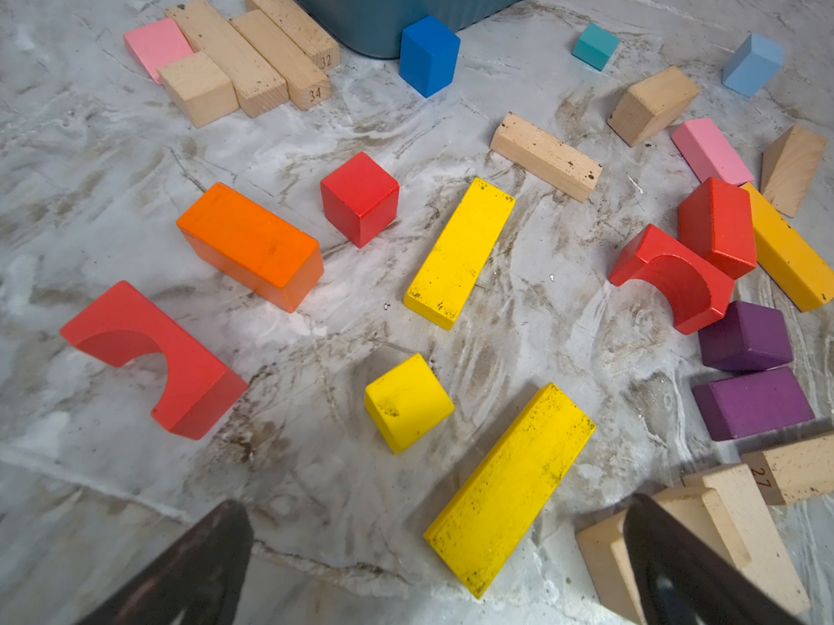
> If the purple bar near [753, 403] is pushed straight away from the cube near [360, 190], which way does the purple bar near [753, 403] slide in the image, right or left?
right
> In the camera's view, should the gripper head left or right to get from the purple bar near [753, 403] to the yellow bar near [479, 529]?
left
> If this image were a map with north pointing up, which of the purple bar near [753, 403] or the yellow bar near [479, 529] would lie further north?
the purple bar
